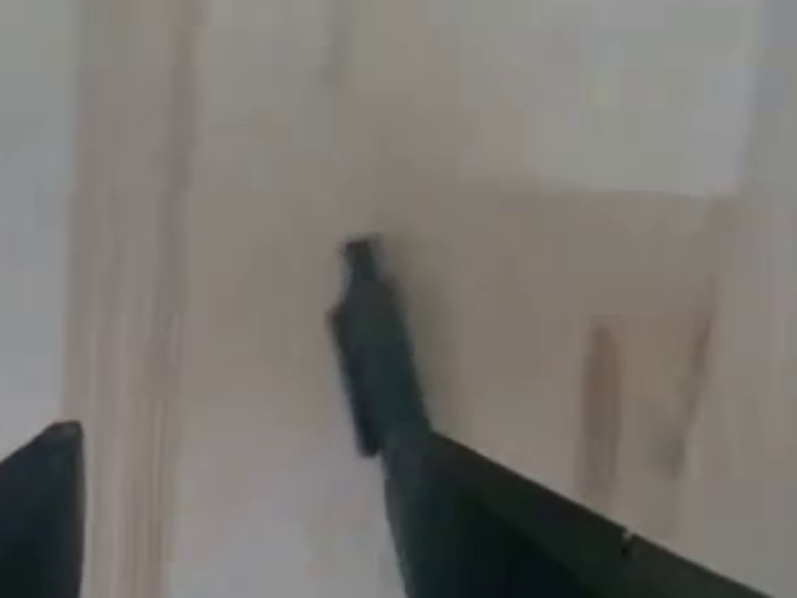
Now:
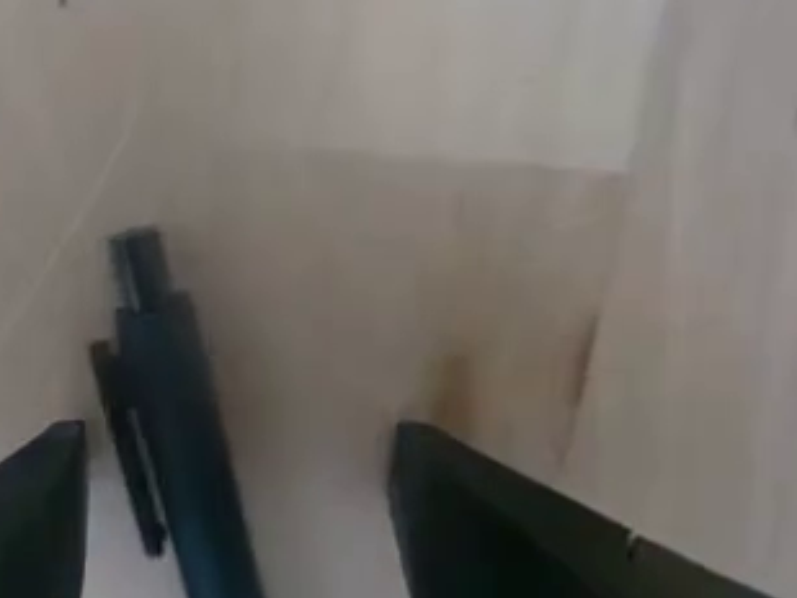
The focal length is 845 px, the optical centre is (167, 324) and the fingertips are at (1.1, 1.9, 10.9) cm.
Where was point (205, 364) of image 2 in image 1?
[410, 324]
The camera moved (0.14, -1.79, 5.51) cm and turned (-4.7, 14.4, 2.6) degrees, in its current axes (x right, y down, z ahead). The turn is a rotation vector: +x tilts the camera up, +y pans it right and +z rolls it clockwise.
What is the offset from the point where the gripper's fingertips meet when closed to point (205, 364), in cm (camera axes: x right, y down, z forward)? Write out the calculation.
In image 1: (410, 324)
Lens distortion: small
With the camera's turn undone = (410, 324) rotated by (4.7, -14.4, -2.6) degrees = (190, 250)
Parallax in y = 250 - 364 = -114 px
Pixels from centre = 250 - 324 = -74 px
Depth = (focal length × move down - pixels from centre × move ahead) / parallax = (845 × (-1.79) - (-74) × 5.51) / (-114) = (-1512.55 - (-407.74)) / (-114) = -1104.81 / (-114) = 9.7 cm
Right of the camera = (x - centre x) × depth / focal length = (205 - 167) × 9.7 / 845 = 0.4 cm
Down from the camera = (y - centre y) × depth / focal length = (364 - 324) × 9.7 / 845 = 0.5 cm
Offset = (right, down, depth) - fingertips = (0.4, 0.5, 9.7) - (1.1, 1.9, 10.9) = (-0.7, -1.4, -1.2) cm
Between the fingers? maybe
